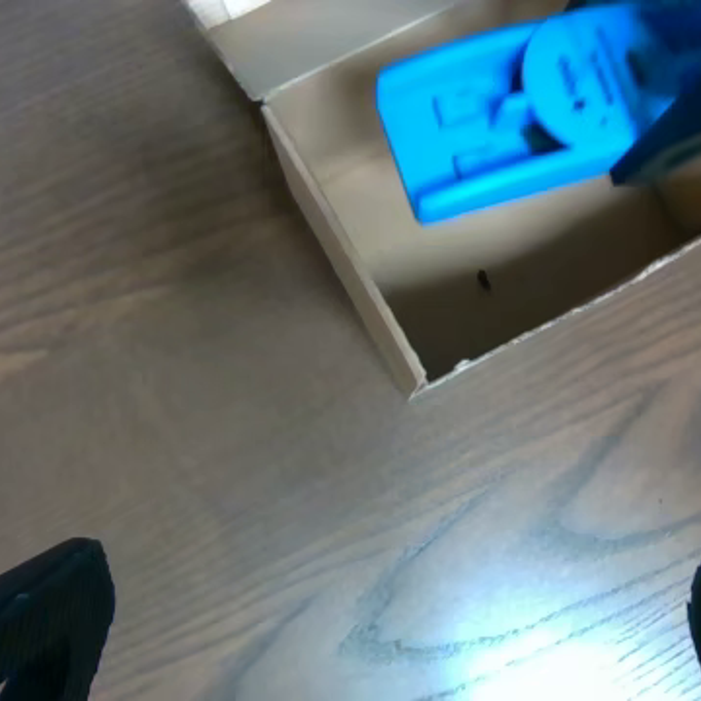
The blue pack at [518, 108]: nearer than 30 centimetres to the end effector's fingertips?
yes
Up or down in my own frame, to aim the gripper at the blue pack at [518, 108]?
up
